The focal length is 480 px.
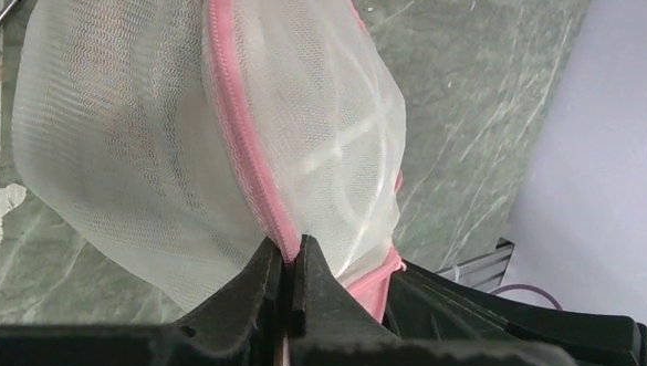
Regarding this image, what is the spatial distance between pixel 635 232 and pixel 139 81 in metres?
0.651

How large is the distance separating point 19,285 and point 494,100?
0.443 m

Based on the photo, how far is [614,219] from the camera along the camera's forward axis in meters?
0.620

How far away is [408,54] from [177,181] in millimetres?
267

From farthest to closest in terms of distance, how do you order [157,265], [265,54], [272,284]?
[157,265] → [265,54] → [272,284]

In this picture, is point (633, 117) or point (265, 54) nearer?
point (265, 54)

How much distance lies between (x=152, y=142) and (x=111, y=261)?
14.2 cm

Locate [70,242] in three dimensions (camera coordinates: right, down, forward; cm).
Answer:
(-12.8, 3.0, 23.6)

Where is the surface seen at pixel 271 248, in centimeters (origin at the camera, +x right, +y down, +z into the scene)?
(-1.4, 1.7, 12.6)

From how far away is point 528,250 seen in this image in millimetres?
703

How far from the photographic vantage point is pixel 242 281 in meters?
0.101

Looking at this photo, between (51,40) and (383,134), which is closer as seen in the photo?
(51,40)

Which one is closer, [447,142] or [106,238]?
[106,238]

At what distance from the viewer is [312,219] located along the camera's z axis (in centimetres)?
15.2

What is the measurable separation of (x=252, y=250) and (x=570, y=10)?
1.763 feet

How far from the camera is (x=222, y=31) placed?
0.127 metres

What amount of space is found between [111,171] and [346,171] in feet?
0.256

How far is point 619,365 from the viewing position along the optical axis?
0.207 m

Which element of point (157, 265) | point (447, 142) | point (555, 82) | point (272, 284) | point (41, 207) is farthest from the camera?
point (555, 82)

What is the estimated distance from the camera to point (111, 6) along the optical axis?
0.473 feet

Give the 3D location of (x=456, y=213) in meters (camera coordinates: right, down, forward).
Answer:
(0.147, 0.035, 0.535)

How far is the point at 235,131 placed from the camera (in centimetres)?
12.5

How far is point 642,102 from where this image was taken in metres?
0.592
